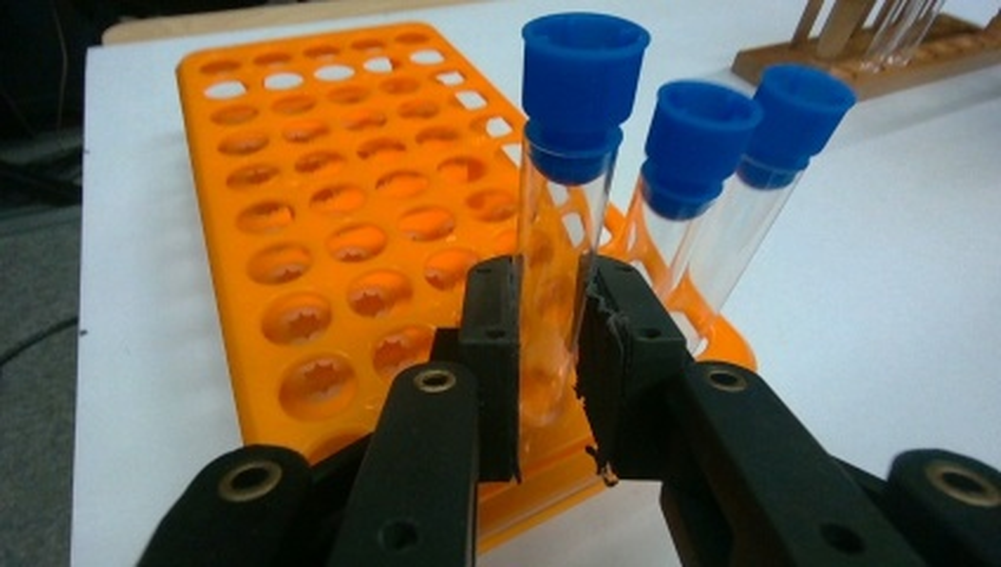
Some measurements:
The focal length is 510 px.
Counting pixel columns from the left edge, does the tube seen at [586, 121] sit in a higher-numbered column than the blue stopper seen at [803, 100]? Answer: No.
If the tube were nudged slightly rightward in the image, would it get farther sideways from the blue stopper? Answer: No.
